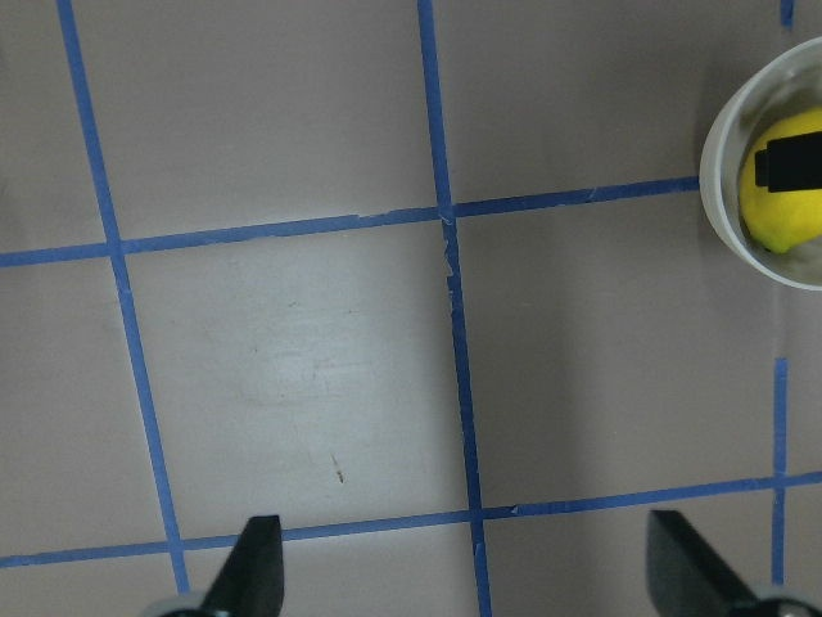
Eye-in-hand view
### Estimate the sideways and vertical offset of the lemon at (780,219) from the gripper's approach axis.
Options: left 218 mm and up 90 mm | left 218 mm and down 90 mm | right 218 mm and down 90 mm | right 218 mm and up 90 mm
right 218 mm and up 90 mm

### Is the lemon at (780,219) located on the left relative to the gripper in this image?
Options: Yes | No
No

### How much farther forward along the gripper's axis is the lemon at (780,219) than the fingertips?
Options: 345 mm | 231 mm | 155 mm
231 mm

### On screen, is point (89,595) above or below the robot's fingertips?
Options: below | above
below

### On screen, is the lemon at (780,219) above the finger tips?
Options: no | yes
yes

